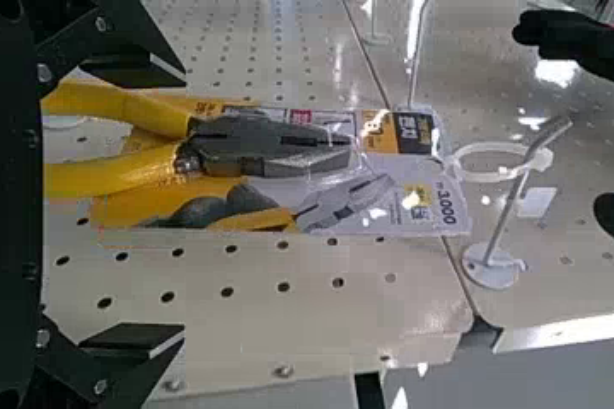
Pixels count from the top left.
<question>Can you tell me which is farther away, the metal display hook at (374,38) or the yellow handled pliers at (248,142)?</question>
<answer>The metal display hook</answer>
